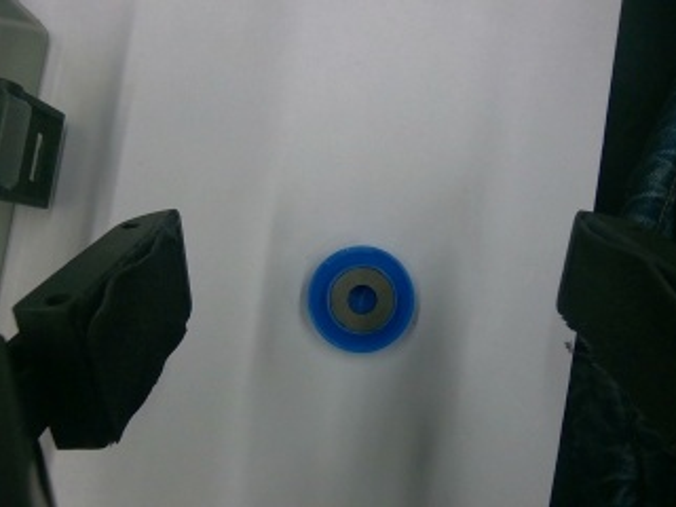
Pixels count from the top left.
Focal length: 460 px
[request] Is the blue disc near (362, 296) small enough across to fit a 5 centimetres opening?
[reply] yes
